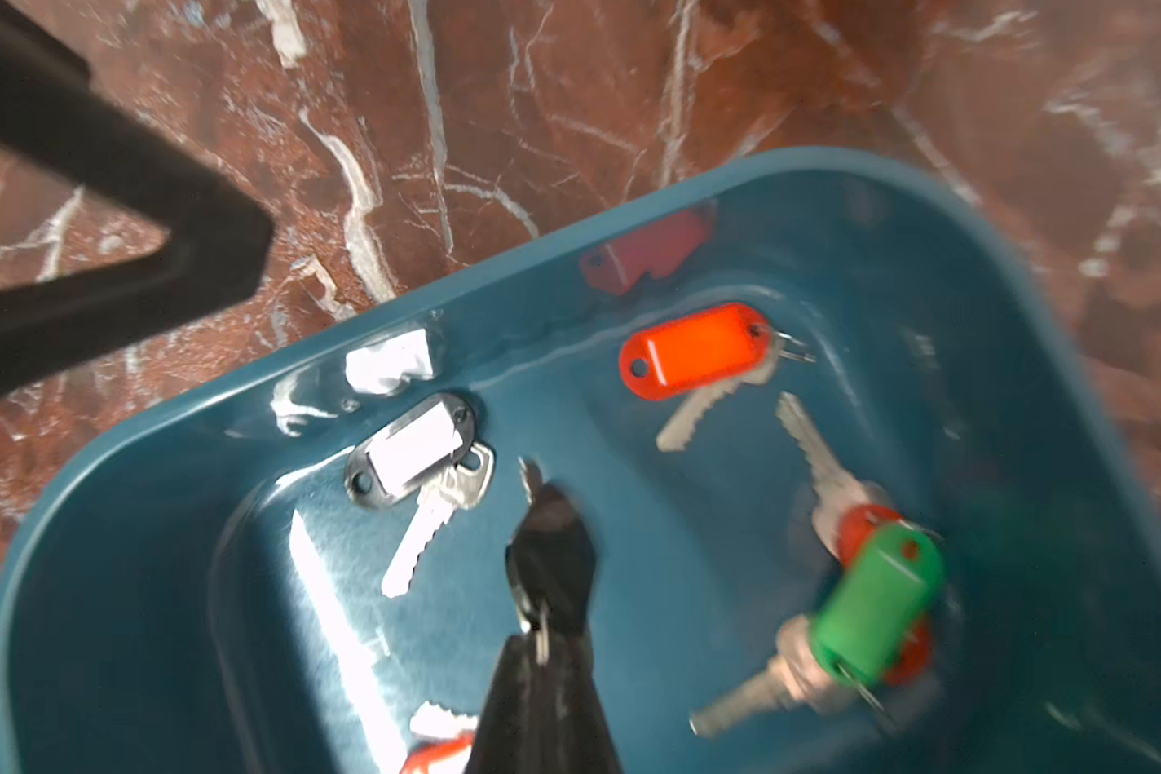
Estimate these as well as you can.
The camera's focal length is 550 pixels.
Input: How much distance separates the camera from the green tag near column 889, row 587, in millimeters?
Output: Approximately 164 mm.
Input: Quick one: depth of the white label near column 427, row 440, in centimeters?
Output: Approximately 17.8 cm.
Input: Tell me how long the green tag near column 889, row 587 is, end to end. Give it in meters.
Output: Approximately 0.049 m.
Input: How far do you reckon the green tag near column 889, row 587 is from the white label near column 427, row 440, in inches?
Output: Approximately 5.8 in.
